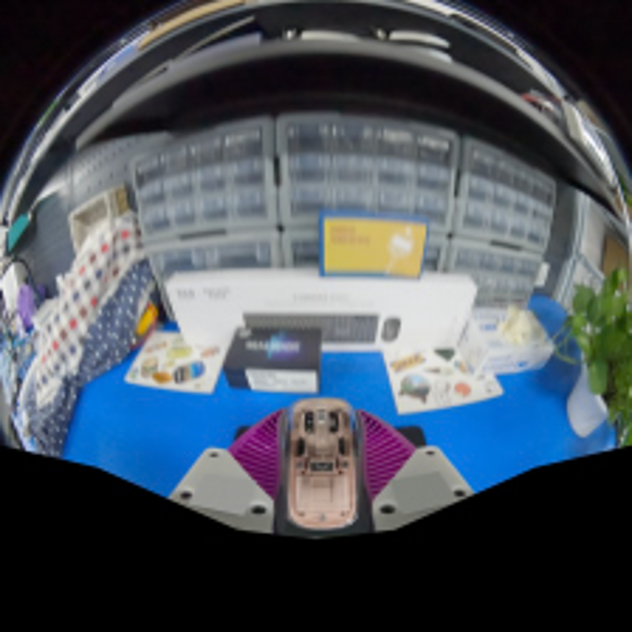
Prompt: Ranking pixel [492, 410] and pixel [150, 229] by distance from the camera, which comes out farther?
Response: Pixel [150, 229].

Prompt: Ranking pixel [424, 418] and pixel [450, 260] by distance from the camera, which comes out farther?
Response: Pixel [450, 260].

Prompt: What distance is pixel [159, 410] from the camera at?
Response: 324 mm.

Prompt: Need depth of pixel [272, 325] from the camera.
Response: 410 mm.

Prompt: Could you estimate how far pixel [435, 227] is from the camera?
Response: 363 mm.

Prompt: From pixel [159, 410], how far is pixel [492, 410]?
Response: 548 mm.

